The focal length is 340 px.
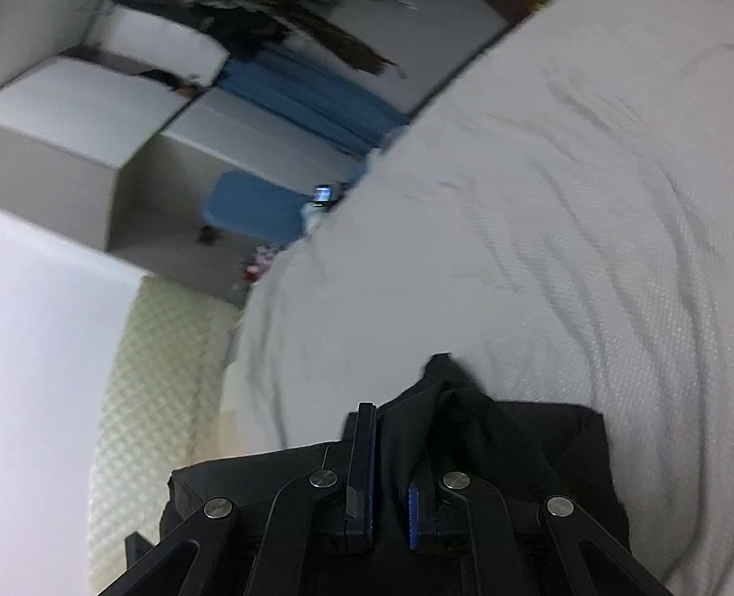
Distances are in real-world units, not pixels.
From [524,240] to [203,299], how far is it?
1.325 metres

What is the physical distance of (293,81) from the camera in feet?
5.456

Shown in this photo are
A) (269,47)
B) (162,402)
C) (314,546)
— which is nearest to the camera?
(314,546)

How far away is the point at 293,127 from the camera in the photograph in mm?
1822

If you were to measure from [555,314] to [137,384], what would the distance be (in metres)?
1.262

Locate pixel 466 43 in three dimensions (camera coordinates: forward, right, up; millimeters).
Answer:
(1584, 582, 1584)

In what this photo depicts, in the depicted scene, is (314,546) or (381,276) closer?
(314,546)

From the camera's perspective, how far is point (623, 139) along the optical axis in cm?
28.2

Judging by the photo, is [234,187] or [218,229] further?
[218,229]

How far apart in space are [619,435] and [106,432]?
131.5 cm

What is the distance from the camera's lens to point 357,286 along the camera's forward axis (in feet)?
2.254

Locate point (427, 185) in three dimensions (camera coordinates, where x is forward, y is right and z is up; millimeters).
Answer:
(603, 110, 213)

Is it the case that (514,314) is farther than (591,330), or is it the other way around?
(514,314)

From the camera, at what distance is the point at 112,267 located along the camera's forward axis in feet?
3.962

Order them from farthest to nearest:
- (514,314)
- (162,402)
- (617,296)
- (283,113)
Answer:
(283,113), (162,402), (514,314), (617,296)

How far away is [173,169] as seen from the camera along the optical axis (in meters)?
1.290

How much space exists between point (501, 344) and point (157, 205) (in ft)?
5.519

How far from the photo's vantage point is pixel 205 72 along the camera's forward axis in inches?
57.79

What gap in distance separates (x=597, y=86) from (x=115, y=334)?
1.633m

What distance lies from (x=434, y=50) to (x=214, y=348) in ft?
6.628

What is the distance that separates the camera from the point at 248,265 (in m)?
1.625

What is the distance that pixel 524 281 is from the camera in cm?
35.8

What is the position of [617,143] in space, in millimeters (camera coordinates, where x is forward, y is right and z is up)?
(290, 293, 193)
